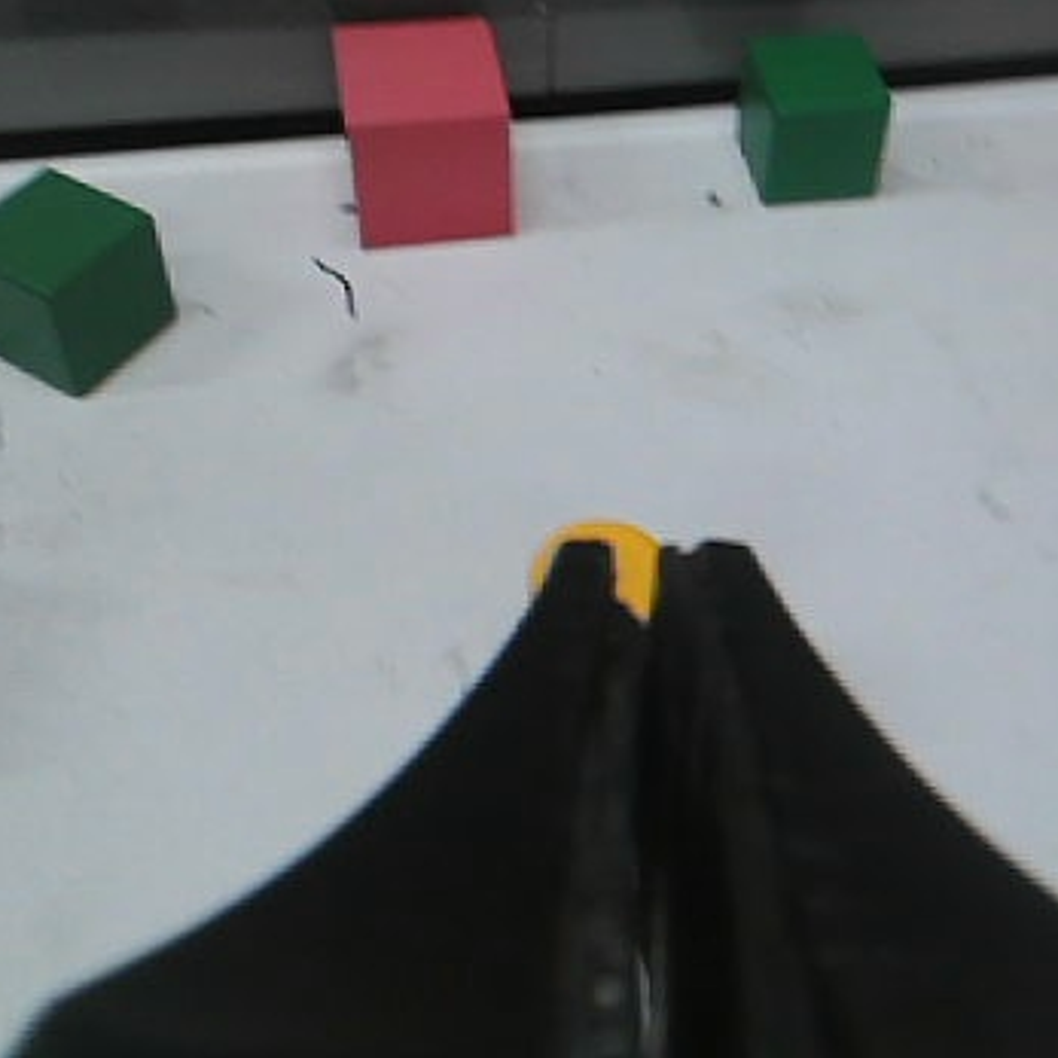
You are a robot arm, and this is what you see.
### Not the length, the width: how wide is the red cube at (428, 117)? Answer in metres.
0.056

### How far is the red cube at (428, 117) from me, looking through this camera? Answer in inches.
21.1

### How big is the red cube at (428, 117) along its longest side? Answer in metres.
0.082

